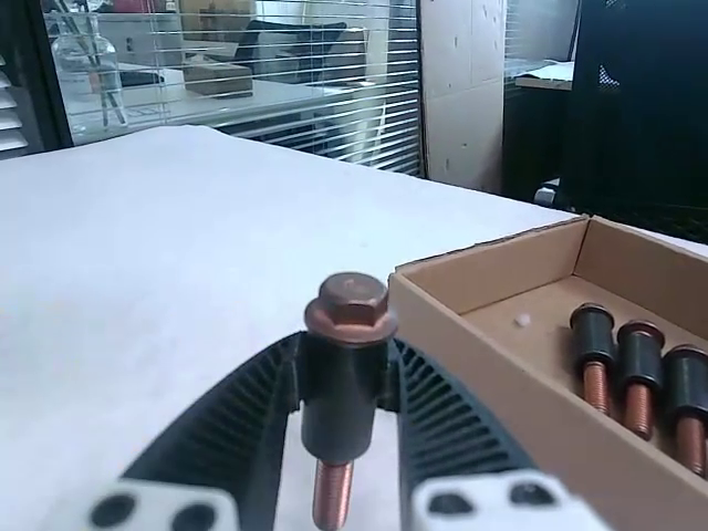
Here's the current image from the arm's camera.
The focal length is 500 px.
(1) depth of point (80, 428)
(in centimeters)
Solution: 22.4 cm
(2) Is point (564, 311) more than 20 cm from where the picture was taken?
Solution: yep
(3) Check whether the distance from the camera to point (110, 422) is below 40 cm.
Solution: yep
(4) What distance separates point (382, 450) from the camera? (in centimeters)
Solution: 21.6 cm
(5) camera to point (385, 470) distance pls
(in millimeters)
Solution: 206 mm
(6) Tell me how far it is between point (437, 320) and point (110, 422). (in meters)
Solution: 0.156 m
